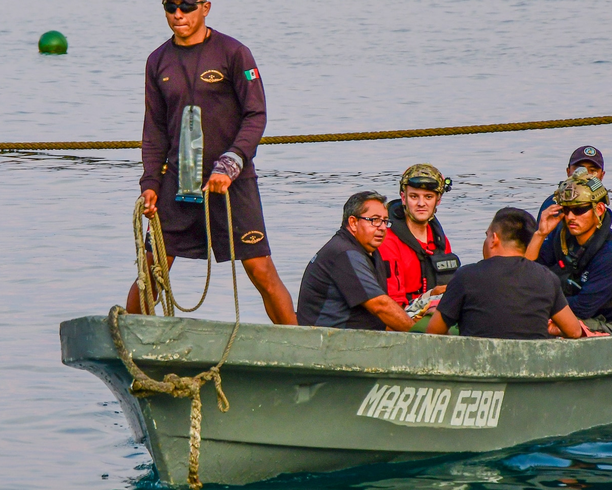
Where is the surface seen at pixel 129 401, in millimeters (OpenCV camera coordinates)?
(-788, 696, 13019)

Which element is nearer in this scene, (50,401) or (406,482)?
(406,482)

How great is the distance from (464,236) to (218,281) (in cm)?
449

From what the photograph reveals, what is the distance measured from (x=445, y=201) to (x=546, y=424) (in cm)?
1741

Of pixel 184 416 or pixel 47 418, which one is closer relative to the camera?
pixel 184 416

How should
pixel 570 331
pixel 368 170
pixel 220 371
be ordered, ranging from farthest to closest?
pixel 368 170
pixel 570 331
pixel 220 371

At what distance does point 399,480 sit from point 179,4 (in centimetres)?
252

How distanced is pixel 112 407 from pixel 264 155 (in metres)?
24.0

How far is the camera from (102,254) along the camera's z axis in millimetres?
26391

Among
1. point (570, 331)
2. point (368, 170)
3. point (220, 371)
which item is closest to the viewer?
point (220, 371)

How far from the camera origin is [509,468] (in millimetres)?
14462

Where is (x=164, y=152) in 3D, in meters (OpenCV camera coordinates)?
(-0.71, -0.46, 14.71)

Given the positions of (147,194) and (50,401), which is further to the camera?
(50,401)

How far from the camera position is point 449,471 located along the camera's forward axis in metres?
14.3

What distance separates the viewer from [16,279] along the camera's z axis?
24302mm

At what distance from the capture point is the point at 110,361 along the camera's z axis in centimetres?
1248

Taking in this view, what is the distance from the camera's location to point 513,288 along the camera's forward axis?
14431 mm

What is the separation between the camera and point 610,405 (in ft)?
51.9

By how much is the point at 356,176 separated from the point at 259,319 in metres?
14.9

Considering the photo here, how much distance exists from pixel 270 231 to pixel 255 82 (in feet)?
46.9

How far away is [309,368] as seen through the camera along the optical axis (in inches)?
503

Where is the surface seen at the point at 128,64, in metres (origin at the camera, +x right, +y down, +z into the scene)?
(-4.15, -4.20, 68.28)

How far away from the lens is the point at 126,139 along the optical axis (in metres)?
43.9
